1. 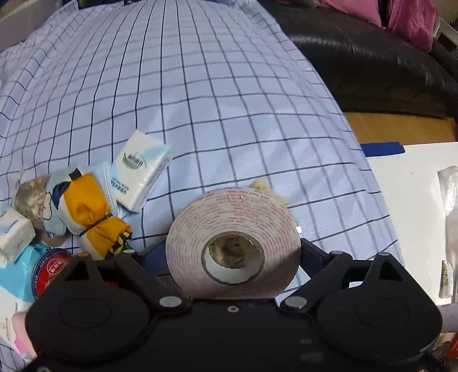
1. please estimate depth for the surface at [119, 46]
290 millimeters
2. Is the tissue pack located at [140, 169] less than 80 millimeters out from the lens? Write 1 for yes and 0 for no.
0
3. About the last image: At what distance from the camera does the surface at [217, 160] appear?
220 millimeters
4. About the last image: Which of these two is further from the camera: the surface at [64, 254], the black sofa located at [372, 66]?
The black sofa located at [372, 66]
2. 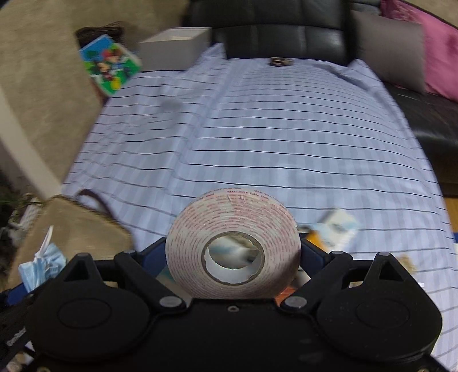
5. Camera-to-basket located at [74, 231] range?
316 millimeters
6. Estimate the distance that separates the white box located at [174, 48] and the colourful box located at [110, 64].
313 millimeters
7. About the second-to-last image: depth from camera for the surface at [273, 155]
226 millimeters
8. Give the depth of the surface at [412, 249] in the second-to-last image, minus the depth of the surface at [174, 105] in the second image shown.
-243 millimeters
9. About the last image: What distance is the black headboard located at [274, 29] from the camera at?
838 millimeters
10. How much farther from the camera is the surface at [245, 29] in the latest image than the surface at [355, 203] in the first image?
653 millimeters
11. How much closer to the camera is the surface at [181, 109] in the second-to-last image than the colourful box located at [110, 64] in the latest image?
408 millimeters
